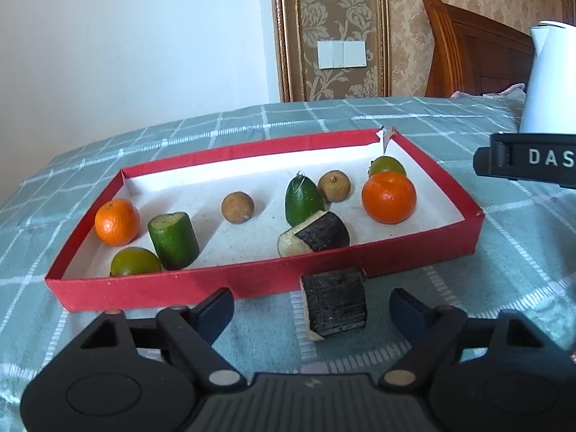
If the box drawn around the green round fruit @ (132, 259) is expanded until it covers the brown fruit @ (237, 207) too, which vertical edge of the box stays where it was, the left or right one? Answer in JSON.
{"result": "left"}
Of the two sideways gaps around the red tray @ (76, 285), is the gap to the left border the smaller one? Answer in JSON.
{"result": "yes"}
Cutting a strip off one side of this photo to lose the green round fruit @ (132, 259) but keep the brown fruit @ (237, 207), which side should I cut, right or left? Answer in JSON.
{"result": "left"}
